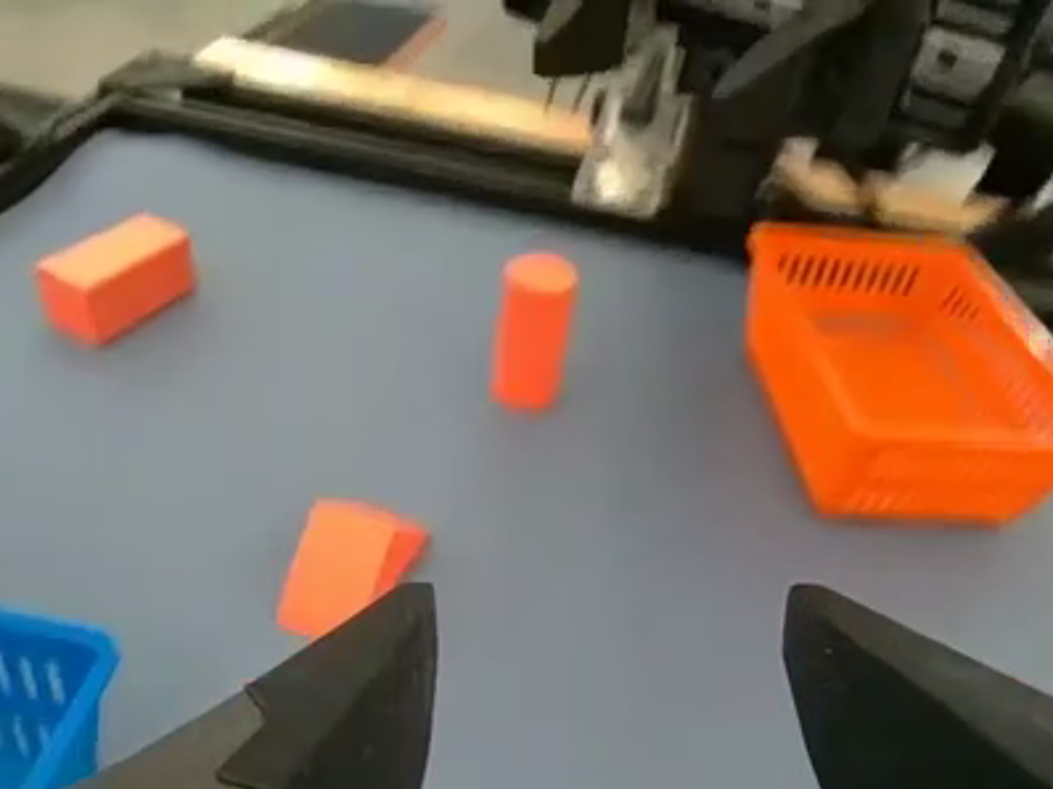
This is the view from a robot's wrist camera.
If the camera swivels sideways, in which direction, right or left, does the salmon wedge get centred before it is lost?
left

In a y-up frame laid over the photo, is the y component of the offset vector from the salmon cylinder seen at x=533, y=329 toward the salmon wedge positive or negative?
negative

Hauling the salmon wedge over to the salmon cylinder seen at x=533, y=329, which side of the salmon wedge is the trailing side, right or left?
left

